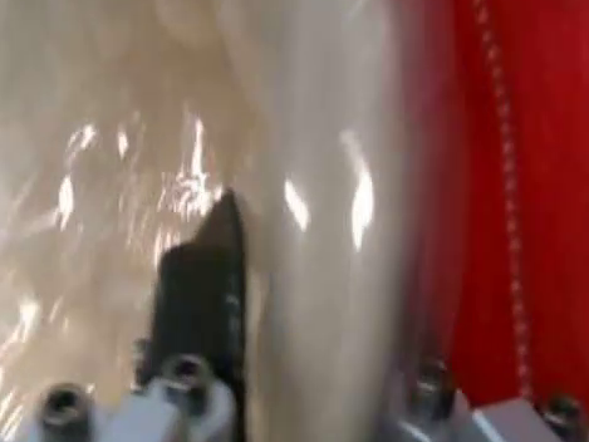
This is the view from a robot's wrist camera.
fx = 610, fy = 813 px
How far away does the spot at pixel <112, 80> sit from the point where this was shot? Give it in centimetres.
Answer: Looks like 18.2 cm.
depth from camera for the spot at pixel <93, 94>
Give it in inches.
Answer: Depth: 7.2 in.
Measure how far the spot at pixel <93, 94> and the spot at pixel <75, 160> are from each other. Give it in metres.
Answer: Around 0.016 m, point to point.
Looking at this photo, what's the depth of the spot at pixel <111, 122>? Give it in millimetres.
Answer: The camera is 183 mm from the spot at pixel <111, 122>.
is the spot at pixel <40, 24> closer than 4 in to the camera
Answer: nope
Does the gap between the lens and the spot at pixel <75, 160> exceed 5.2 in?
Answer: yep
